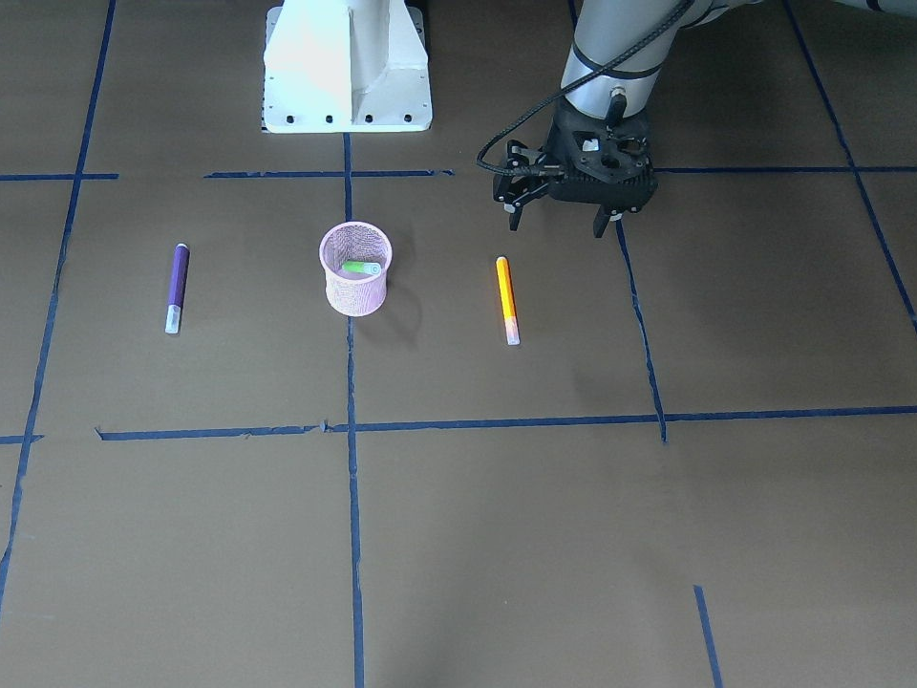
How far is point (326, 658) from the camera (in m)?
0.73
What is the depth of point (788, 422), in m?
0.87
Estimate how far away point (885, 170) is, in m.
1.05
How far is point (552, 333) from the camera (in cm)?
90.7
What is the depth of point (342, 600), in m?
0.75
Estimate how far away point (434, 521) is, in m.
0.79
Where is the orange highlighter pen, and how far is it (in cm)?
(507, 294), 91.4 cm
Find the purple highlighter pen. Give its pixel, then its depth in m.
(181, 257), 0.917 m
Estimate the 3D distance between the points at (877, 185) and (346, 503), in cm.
95.2
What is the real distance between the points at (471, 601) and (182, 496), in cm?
36.2
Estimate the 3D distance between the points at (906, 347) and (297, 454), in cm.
85.2
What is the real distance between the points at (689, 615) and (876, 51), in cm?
106.0
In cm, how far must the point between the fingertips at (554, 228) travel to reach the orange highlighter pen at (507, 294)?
20.1
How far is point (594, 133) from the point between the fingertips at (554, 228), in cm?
17.3
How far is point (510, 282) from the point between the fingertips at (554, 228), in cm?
20.4
